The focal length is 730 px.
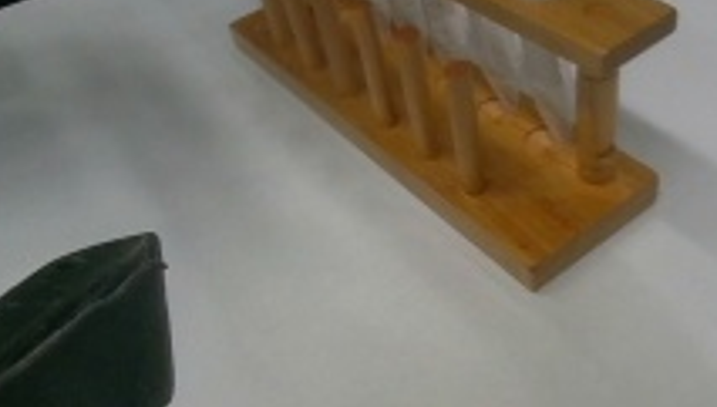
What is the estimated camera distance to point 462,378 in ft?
0.792

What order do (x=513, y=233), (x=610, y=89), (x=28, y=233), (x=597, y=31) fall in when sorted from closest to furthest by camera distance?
(x=597, y=31) → (x=610, y=89) → (x=513, y=233) → (x=28, y=233)

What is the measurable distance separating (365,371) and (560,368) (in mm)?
66

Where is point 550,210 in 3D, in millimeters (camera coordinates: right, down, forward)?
(72, 2, 267)

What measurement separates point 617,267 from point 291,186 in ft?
0.478

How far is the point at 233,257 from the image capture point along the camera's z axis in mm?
304

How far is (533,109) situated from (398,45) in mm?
76

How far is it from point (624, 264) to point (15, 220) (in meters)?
0.266

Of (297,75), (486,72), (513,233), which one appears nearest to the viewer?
(513,233)

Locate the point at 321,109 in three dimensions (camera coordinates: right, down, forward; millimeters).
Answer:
(-16, -45, 355)

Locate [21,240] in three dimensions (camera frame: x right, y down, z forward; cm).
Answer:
(-14.4, 1.6, 33.7)

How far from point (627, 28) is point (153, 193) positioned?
0.220m

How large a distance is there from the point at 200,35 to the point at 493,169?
22.7 centimetres

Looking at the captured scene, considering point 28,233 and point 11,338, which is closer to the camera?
point 11,338

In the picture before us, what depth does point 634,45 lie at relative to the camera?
218mm

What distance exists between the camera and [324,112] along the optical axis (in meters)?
0.353

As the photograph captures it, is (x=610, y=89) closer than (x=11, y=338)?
No

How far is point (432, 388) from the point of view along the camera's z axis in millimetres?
241

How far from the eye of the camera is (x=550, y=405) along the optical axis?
22.8 centimetres

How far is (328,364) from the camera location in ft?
0.844

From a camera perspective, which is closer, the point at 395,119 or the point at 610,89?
the point at 610,89

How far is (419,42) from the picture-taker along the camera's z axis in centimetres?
26.6

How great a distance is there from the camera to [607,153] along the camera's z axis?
26.1cm
